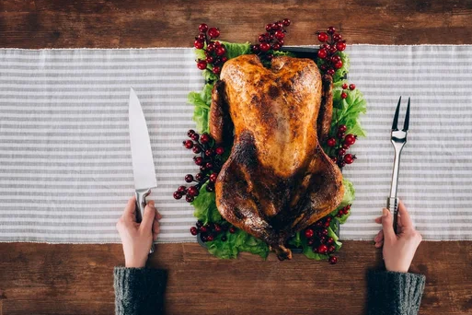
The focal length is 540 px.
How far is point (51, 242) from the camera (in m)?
1.128
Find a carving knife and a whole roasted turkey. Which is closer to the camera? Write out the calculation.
Carving knife: pixel (140, 156), depth ≈ 109.5 cm
Whole roasted turkey: pixel (273, 147), depth ≈ 89.9 cm
Depths: 89.9 < 109.5
Answer: whole roasted turkey
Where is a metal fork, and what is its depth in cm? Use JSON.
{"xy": [397, 146], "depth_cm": 110.4}
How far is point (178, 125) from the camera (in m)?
1.124
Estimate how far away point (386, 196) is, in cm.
112.5
